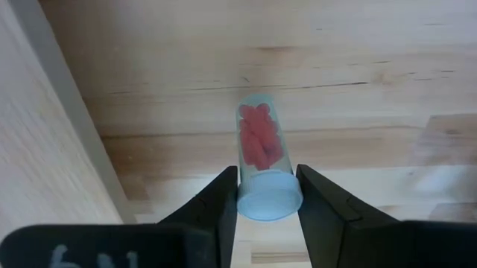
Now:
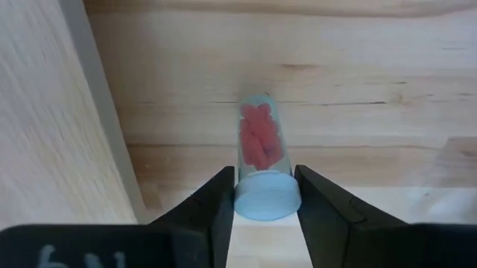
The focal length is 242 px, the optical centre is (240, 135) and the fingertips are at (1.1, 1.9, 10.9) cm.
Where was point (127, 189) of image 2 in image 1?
[104, 182]
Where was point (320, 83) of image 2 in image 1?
[301, 66]
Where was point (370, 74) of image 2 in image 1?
[350, 54]
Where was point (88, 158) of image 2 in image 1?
[59, 152]
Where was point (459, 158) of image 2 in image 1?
[441, 136]
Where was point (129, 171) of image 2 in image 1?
[106, 165]
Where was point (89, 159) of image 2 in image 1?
[60, 153]
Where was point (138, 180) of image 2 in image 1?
[118, 173]
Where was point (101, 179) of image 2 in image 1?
[75, 172]
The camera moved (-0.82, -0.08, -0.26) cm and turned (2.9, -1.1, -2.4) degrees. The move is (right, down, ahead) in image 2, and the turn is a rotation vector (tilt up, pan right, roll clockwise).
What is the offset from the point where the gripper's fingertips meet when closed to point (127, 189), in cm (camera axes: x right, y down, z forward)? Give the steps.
Same point in image 1: (104, 182)
Lens distortion: small
Without the rotation = (104, 182) rotated by (-2.9, 1.1, 2.4) degrees = (107, 189)
Parallax in x = 107 - 127 = -20 px
Pixels from centre = 107 - 240 = -133 px
Depth = (focal length · move right - pixels from centre · move ahead) / parallax = (242 · (-0.82) - (-133) · (-0.26)) / (-20) = (-198.44 - 34.58) / (-20) = -233.02 / (-20) = 11.7 cm
Right of the camera = (x - centre x) · depth / focal length = (127 - 240) · 11.7 / 242 = -5.5 cm
Down from the camera = (y - centre y) · depth / focal length = (189 - 135) · 11.7 / 242 = 2.6 cm
Offset = (right, down, depth) - fingertips = (-5.5, 2.6, 11.7) - (1.1, 1.9, 10.9) = (-6.6, 0.7, 0.8) cm
Between the fingers? no
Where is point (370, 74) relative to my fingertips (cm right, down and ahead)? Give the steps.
Same point in image 1: (350, 54)
Lens distortion: small
Without the rotation = (350, 54) rotated by (-2.9, 1.1, 2.4) degrees = (357, 71)
Parallax in x = 357 - 370 = -13 px
Pixels from centre = 357 - 240 = 117 px
Depth = (focal length · move right - pixels from centre · move ahead) / parallax = (242 · (-0.82) - 117 · (-0.26)) / (-13) = (-198.44 - (-30.42)) / (-13) = -168.02 / (-13) = 12.9 cm
Right of the camera = (x - centre x) · depth / focal length = (370 - 240) · 12.9 / 242 = 6.9 cm
Down from the camera = (y - centre y) · depth / focal length = (74 - 135) · 12.9 / 242 = -3.3 cm
Offset = (right, down, depth) - fingertips = (6.9, -3.3, 12.9) - (1.1, 1.9, 10.9) = (5.8, -5.2, 2.0) cm
Between the fingers? no
